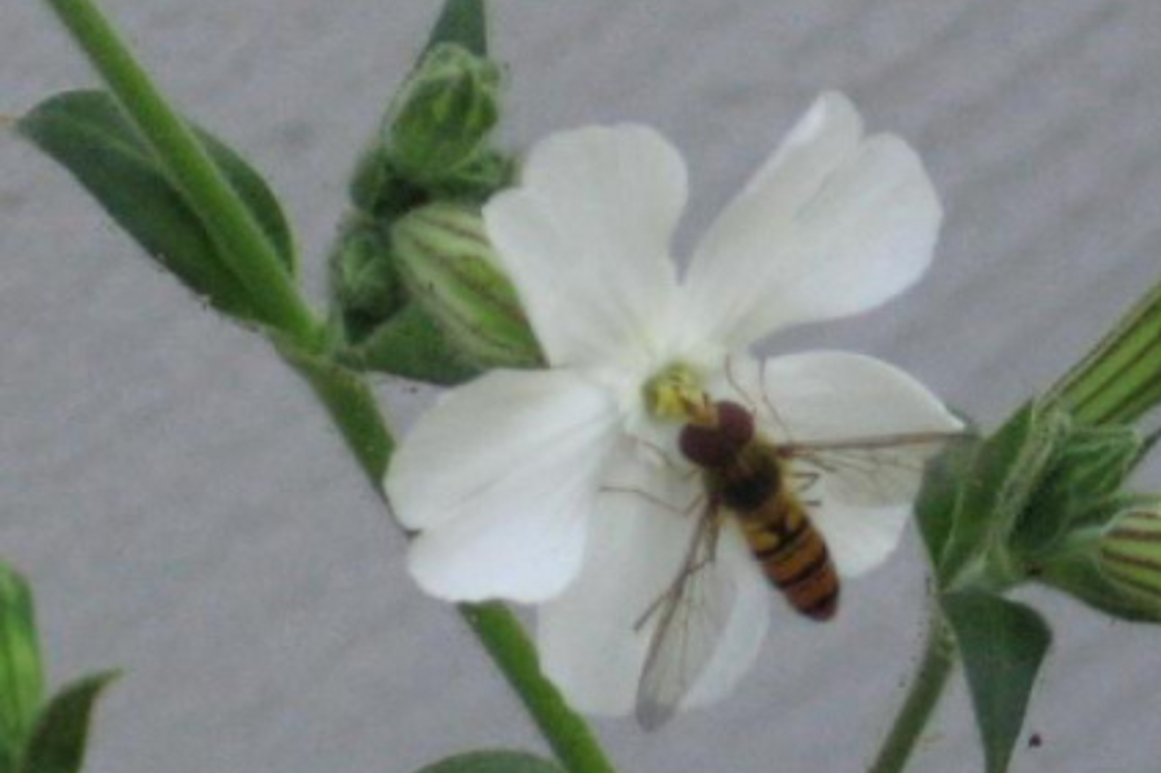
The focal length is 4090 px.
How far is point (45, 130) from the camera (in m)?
0.189
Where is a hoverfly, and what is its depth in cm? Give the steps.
Location: (766, 532)
Endpoints: (636, 719), (909, 433)
Span in the image = sqrt((909 - 636)**2 + (719 - 433)**2) = 395 px
Real span ~ 1.7 cm
Depth = focal length * real span / span in the image = 4090 * 1.7 / 395 = 17.6 cm
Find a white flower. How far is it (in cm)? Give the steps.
Location: (639, 320)
Endpoints: (513, 601), (854, 111)
Span in the image = sqrt((854 - 513)**2 + (601 - 111)**2) = 597 px
Real span ~ 2.5 cm
Depth = focal length * real span / span in the image = 4090 * 2.5 / 597 = 17.1 cm
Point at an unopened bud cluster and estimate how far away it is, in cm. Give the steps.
Location: (430, 232)
Endpoints: (422, 378), (444, 42)
Span in the image = sqrt((444 - 422)**2 + (378 - 42)**2) = 337 px
Real span ~ 1.5 cm
Depth = focal length * real span / span in the image = 4090 * 1.5 / 337 = 18.2 cm
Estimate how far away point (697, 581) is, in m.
0.173
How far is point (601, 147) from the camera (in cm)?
16.2
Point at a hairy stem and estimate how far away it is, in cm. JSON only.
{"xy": [537, 689], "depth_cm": 19.2}
